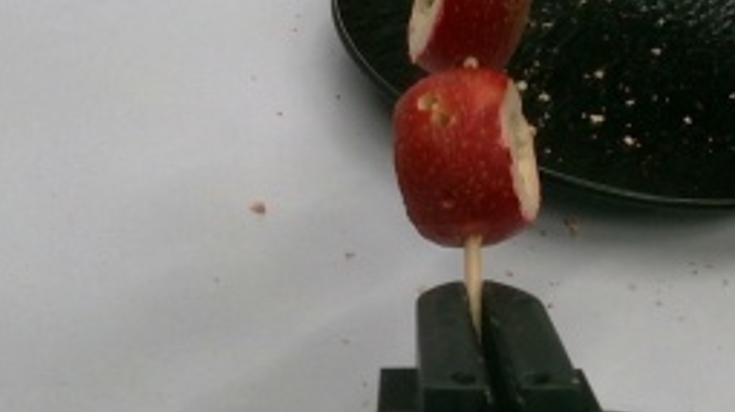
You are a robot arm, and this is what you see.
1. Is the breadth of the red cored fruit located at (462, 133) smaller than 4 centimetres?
Yes
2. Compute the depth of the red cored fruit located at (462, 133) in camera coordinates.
8.5 centimetres
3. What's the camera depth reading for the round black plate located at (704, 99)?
23.7 centimetres
